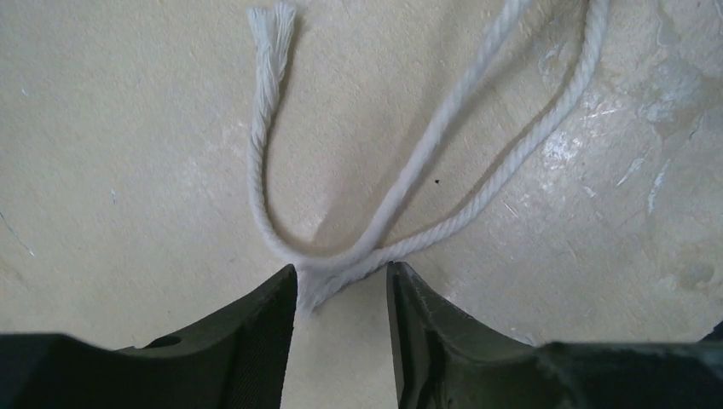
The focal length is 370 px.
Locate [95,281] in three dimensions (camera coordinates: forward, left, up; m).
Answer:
(0.180, 0.135, -0.037)

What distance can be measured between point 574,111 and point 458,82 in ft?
0.153

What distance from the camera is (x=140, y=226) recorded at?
171mm

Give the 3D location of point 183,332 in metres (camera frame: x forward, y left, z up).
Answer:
(0.079, 0.040, -0.027)

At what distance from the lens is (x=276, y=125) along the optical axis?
155mm

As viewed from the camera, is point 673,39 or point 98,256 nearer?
point 673,39

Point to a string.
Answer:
[337,260]

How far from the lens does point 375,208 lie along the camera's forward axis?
0.520ft

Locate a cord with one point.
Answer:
[455, 96]

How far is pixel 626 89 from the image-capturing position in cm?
13.9

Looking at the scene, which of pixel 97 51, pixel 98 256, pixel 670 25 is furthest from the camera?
pixel 98 256

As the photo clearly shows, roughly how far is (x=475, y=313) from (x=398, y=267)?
50 millimetres

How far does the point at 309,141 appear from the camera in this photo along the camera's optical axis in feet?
0.509

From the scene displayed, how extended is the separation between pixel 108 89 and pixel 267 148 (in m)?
0.076

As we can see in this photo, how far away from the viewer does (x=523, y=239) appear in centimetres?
15.4

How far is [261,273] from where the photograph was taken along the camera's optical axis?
0.170 metres

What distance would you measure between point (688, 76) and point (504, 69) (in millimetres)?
68

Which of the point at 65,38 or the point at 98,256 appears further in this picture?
the point at 98,256

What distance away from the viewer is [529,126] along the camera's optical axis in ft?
0.476
